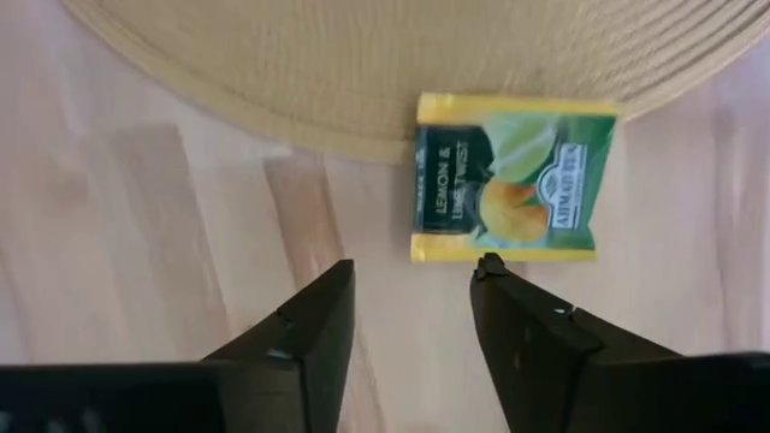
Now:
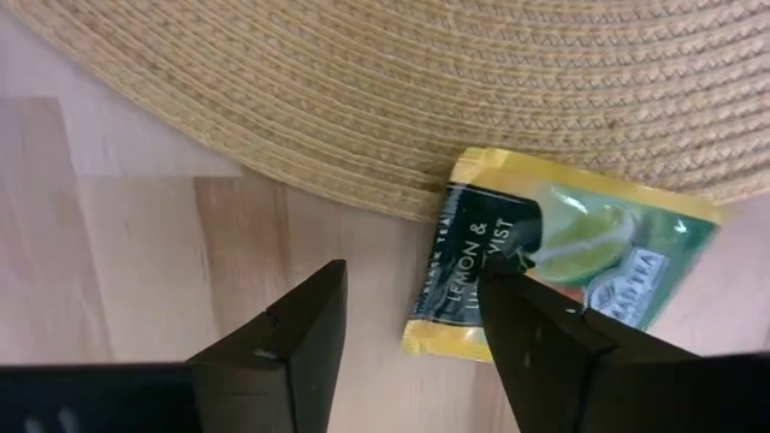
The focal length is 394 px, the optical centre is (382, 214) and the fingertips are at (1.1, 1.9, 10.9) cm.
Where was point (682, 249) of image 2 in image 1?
[596, 137]
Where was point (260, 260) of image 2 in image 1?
[313, 213]
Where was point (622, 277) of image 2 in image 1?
[557, 167]
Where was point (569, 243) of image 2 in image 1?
[513, 151]
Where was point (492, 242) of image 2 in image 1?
[458, 160]
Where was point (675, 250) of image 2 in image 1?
[590, 139]
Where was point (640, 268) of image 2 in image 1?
[568, 158]
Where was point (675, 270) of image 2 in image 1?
[596, 153]
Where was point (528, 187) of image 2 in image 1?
[473, 116]
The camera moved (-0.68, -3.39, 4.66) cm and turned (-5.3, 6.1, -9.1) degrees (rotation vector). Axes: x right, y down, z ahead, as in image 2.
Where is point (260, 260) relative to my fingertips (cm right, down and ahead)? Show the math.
In image 1: (313, 213)
Lens distortion: small
With the camera's turn undone = (313, 213) rotated by (5.3, -6.1, 9.1) degrees = (272, 161)
Disparity in y = 161 - 260 = -99 px
Pixels from centre = 161 - 214 = -53 px
Depth = (focal length * move down - pixels from centre * move ahead) / disparity = (394 * (-3.39) - (-53) * 4.66) / (-99) = (-1335.66 - (-246.98)) / (-99) = -1088.68 / (-99) = 11.0 cm
Right of the camera = (x - centre x) * depth / focal length = (260 - 382) * 11.0 / 394 = -3.4 cm
Down from the camera = (y - centre y) * depth / focal length = (260 - 214) * 11.0 / 394 = 1.3 cm
From the fingertips = (right, down, depth) - fingertips = (-3.4, 1.3, 11.0) - (1.1, 1.9, 10.9) = (-4.5, -0.6, 0.1) cm
Between the fingers? maybe
